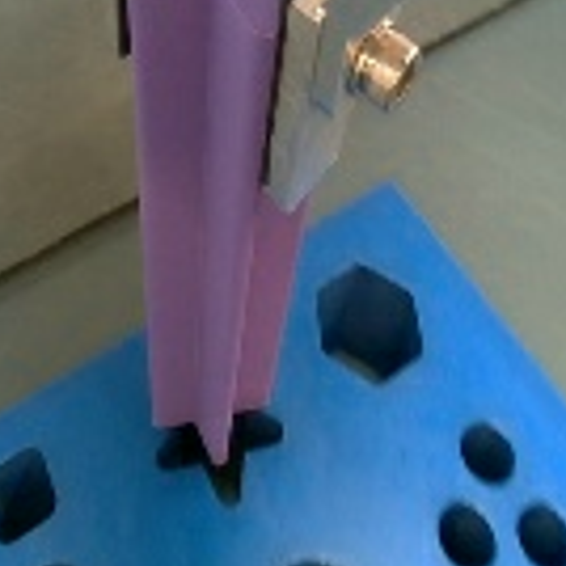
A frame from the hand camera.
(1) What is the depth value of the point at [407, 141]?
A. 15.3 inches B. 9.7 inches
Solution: A.
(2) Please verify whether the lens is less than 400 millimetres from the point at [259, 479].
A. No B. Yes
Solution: B.
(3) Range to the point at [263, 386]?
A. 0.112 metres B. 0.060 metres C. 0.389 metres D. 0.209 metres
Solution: D.
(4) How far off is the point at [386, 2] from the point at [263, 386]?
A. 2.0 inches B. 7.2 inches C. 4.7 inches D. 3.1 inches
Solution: C.
